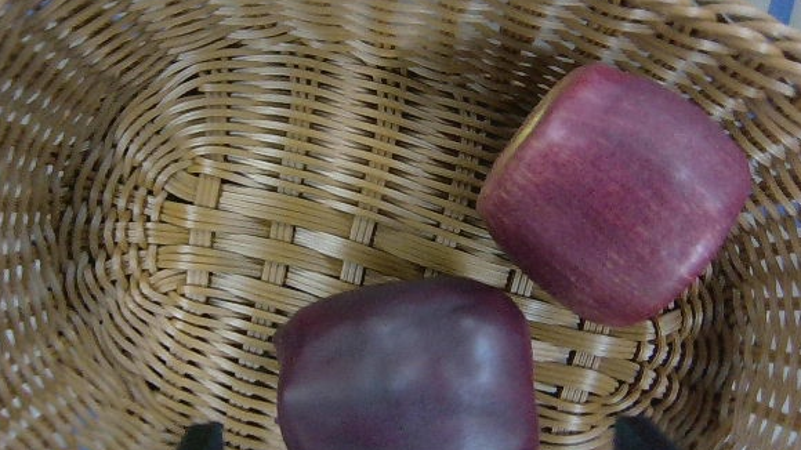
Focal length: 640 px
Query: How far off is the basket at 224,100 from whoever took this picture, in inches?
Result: 9.8 inches.
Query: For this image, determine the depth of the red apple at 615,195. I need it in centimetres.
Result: 18.0 centimetres.
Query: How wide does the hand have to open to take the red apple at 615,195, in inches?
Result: 2.5 inches.
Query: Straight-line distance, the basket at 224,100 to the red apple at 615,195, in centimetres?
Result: 14.7 centimetres.
